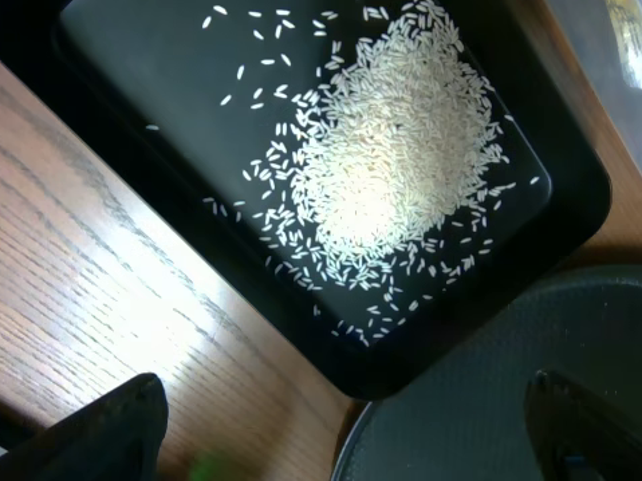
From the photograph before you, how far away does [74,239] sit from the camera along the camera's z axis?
25.0 centimetres

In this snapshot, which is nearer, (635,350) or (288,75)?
(288,75)

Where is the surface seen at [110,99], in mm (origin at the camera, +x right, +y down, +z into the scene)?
(-108, -72, 230)

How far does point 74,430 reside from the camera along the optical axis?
69mm

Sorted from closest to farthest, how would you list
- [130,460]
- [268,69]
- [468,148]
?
[130,460], [268,69], [468,148]

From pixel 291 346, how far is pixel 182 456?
0.108 metres

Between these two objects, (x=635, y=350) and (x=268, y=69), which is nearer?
(x=268, y=69)

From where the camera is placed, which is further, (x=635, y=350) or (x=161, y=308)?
(x=635, y=350)

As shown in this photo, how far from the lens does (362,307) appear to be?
276 mm

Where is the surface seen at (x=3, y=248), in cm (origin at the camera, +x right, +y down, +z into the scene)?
(-17.4, 0.4, 24.9)

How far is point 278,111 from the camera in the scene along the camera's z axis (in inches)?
9.42

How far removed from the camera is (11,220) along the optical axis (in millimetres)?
245

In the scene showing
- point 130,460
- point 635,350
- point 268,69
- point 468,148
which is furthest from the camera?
point 635,350

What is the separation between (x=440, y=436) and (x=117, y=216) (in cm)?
25.9

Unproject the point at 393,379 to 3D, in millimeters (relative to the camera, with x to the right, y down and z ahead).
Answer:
(46, 88, 273)

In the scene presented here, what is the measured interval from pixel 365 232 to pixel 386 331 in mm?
69

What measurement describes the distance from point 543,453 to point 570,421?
0.050 ft

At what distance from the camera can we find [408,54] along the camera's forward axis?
0.775ft

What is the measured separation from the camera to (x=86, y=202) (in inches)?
9.67

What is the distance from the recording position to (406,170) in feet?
0.835

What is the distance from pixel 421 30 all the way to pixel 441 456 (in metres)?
0.287

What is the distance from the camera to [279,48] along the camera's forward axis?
23.0 cm

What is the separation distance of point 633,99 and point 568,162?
5.1 cm
